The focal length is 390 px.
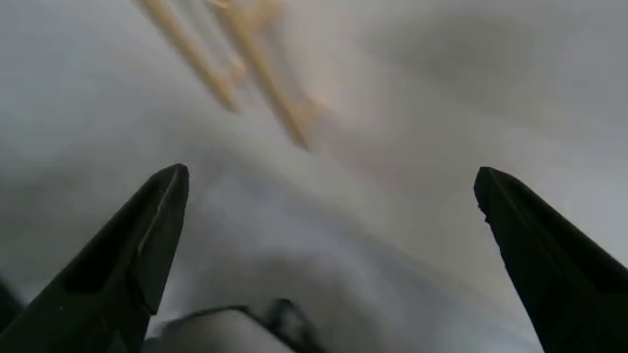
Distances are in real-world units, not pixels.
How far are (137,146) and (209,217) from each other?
0.913 ft

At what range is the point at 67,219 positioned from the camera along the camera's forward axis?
777 millimetres

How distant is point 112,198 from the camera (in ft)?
2.68

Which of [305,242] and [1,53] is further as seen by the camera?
[305,242]

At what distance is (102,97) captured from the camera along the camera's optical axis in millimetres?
686

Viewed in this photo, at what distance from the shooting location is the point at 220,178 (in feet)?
3.30

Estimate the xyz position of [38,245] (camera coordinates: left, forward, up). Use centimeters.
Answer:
(55.9, 76.1, -14.0)

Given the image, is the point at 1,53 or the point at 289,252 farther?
the point at 289,252

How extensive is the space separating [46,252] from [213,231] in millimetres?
356

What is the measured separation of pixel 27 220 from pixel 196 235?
0.37m

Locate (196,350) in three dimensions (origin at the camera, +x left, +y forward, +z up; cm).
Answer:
(21.0, 67.6, -31.2)

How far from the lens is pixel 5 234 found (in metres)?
0.71

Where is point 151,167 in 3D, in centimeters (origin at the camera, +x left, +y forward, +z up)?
(35.9, 84.1, 1.9)

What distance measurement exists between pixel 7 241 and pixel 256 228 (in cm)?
49.6

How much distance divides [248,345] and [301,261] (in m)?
0.24

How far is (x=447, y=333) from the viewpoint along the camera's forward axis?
2.367 ft

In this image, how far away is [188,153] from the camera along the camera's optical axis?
89.9 centimetres

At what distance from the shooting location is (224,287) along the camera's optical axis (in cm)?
91.5

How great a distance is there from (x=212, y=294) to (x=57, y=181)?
41.8 cm

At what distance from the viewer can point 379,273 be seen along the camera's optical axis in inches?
31.53
